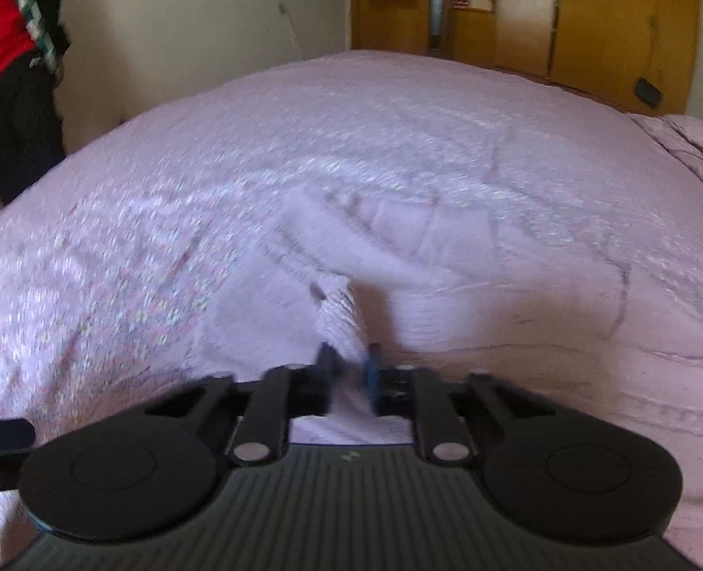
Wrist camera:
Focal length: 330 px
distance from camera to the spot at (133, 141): 18.8 inches
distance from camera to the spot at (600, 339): 7.9 inches
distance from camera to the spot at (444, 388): 3.3 inches
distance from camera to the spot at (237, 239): 10.9 inches
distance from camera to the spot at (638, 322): 8.2 inches
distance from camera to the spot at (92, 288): 9.2 inches
